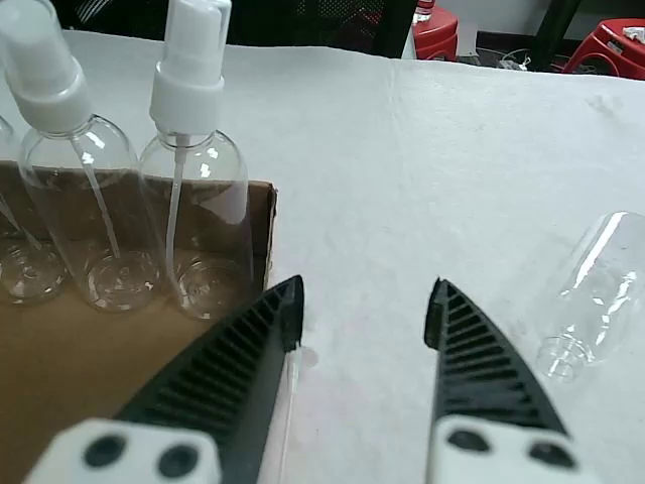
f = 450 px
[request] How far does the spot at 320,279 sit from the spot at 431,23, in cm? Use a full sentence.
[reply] The distance of the spot at 431,23 from the spot at 320,279 is about 123.5 cm.
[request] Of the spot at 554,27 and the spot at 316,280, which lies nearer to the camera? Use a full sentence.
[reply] In the depth comparison of the spot at 554,27 and the spot at 316,280, the closer one is the spot at 316,280.
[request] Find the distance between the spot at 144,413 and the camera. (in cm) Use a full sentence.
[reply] The distance between the lens and the spot at 144,413 is 8.2 cm.
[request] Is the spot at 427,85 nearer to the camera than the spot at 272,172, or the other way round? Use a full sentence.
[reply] Between the spot at 272,172 and the spot at 427,85, the one more in the foreground is the spot at 272,172.
